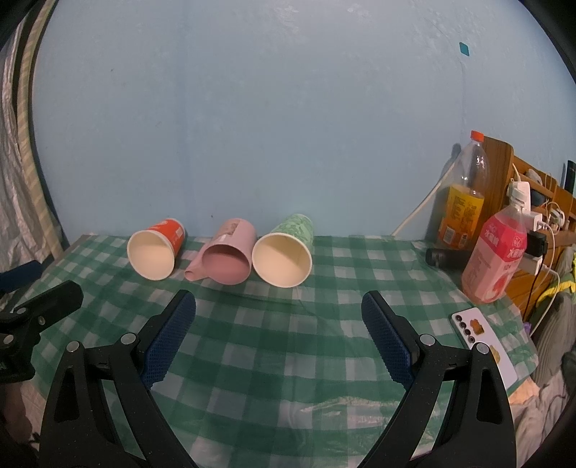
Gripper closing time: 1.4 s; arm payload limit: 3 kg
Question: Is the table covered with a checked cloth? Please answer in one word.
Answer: Yes

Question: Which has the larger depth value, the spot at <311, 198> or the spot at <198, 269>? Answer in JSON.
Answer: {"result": "spot at <311, 198>"}

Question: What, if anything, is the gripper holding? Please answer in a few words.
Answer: Nothing

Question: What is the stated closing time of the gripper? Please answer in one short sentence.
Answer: The stated closing time of the gripper is 1.4 s.

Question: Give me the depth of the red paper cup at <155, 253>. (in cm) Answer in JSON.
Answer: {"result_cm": 36.8}

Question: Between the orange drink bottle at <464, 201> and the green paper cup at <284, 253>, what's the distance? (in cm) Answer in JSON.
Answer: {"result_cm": 36.8}

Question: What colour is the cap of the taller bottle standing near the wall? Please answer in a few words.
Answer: Orange

